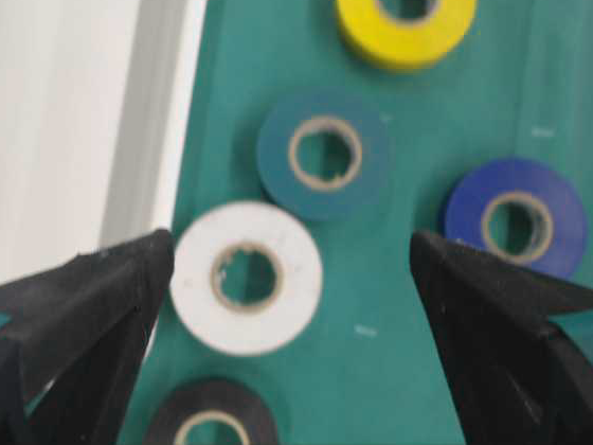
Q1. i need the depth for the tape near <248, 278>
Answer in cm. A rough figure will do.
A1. 36 cm

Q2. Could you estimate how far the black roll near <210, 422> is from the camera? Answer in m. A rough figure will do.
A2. 0.35 m

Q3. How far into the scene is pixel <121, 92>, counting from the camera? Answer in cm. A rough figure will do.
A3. 37 cm

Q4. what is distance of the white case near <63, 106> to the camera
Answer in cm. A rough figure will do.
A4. 37 cm

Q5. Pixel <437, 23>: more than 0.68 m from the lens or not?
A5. no

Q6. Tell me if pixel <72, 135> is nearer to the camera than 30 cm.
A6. no

